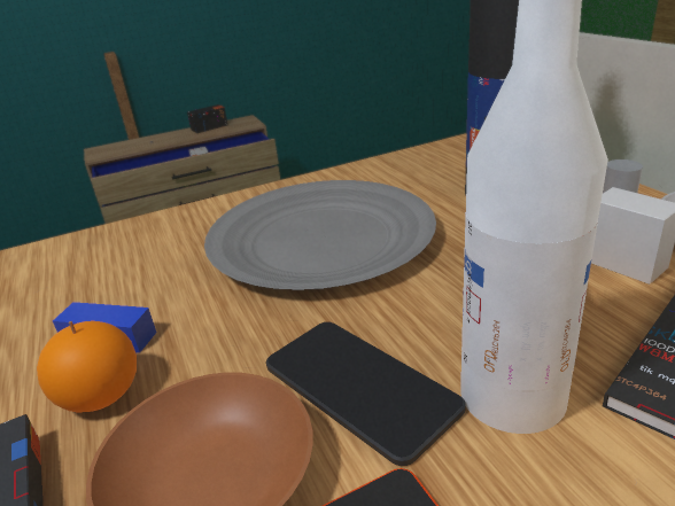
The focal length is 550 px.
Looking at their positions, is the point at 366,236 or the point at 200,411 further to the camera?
the point at 366,236

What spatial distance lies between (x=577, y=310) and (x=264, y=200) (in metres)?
0.463

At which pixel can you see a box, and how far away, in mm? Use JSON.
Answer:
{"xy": [635, 234], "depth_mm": 500}

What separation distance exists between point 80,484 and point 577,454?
13.09 inches

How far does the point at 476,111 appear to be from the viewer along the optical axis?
2.084 ft

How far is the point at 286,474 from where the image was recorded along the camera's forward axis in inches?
13.74

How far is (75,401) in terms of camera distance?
40.1 cm

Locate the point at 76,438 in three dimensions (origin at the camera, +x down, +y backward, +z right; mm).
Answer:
(139, -409, -195)

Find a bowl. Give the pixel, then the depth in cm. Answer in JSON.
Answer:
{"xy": [202, 457], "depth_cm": 37.8}

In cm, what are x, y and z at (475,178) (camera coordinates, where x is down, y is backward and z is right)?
(-4.2, -30.9, 7.8)

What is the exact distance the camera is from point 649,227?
0.488 metres

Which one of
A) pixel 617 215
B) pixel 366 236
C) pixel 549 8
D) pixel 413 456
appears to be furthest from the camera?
pixel 366 236

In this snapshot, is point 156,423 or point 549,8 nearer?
point 549,8

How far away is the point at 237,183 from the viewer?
2092 mm

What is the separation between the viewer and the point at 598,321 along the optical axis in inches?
18.49

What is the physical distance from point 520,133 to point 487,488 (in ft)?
0.711

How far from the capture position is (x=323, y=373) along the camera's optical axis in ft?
1.422

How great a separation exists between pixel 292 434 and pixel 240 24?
8.834 feet

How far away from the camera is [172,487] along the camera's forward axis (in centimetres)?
35.9

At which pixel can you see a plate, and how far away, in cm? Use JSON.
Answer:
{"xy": [319, 234], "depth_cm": 64.7}

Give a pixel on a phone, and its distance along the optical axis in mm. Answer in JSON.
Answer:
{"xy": [367, 391], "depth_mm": 412}
